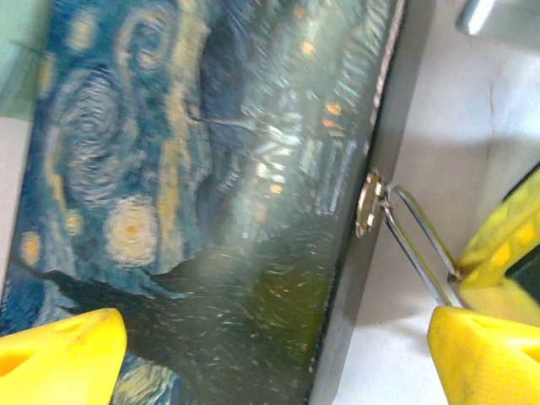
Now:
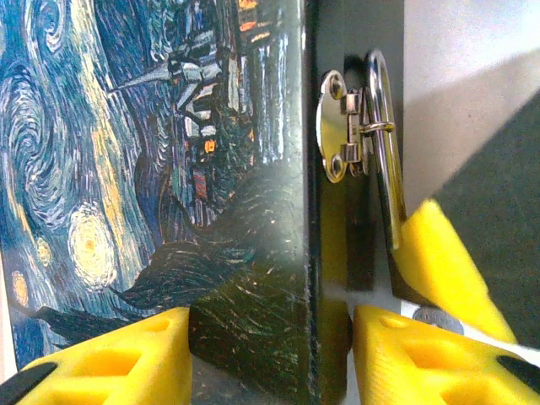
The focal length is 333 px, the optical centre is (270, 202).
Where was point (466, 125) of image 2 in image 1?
[414, 173]
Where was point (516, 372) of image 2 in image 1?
on the gripper
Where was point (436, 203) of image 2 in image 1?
moved
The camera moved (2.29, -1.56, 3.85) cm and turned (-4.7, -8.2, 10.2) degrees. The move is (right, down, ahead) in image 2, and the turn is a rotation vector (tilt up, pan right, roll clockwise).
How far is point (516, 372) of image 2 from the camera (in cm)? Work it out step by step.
Match in image 1: it moves with the camera, so can't triangulate
Depth by eye ≈ 5.9 cm
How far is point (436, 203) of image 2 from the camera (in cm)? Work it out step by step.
Match in image 1: it moved, so can't triangulate
Depth by eye ≈ 7.2 cm
